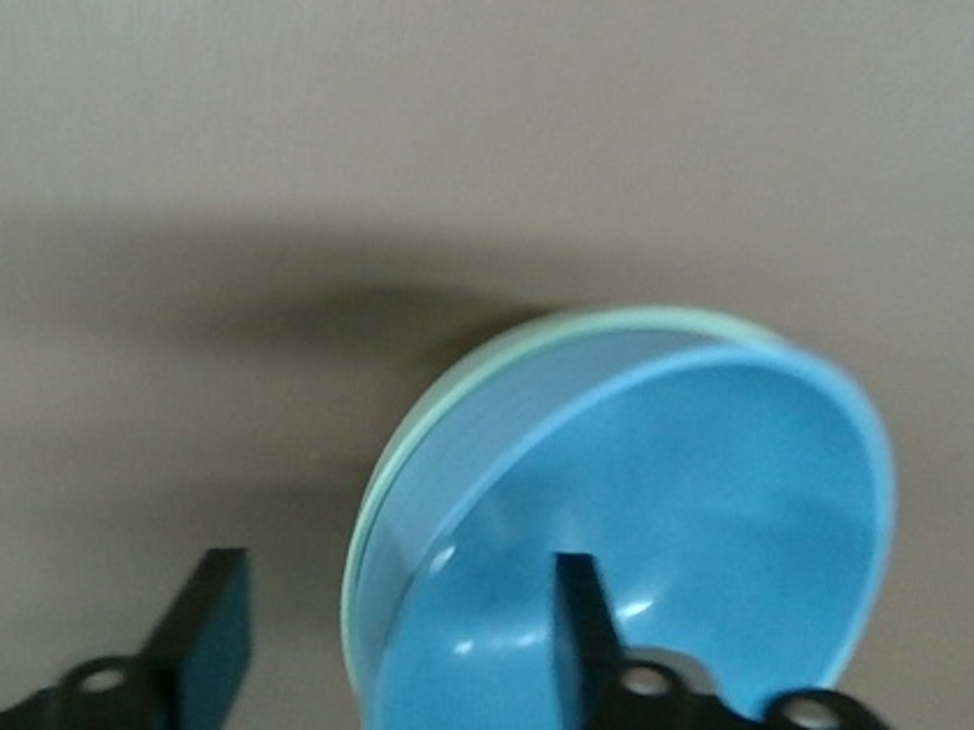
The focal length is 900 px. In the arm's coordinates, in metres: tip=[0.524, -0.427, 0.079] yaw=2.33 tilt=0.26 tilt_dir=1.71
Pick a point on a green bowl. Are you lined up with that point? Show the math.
Green bowl: pixel (433, 403)
Where the gripper would land: (387, 553)
Offset right in the image ≈ 0.017 m
Offset up in the image ≈ 0.016 m
Image right, in the arm's axes = (cos(yaw), sin(yaw)) = (cos(2.33), sin(2.33)) = (-0.688, 0.725)
Image up, in the arm's axes = (-sin(yaw), cos(yaw)) = (-0.725, -0.688)
Move = offset right * image right + offset up * image up = 0.017 * (-0.688, 0.725) + 0.016 * (-0.725, -0.688) = (-0.023, 0.001) m
New position = tip + move = (0.524, -0.427) + (-0.023, 0.001) = (0.501, -0.426) m
Distance to move = sqrt((-0.023)^2 + 0.001^2) = 0.023 m
Lined up (within 0.02 m)? 0.023 >= 0.02, so no
